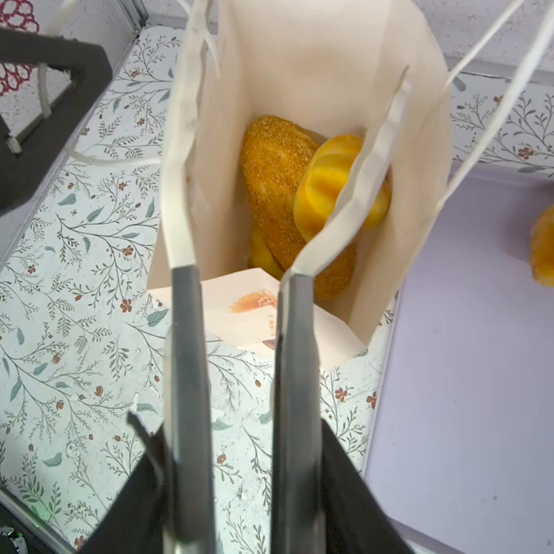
the lilac tray at [549, 394] separation from fingertips (centimetres) = 39
the ribbed yellow roll at [328, 181] horizontal side vs hand = right
lateral correction for the seeded loaf at [270, 171] = right
gripper centering move for the bag at [316, 46] (centimetres) = 5 to the right / 10 up
estimated depth of the bag at [316, 46] (centimetres) = 24
the seeded loaf at [270, 171] along-axis offset from the jaw tips (centimetres) = 22
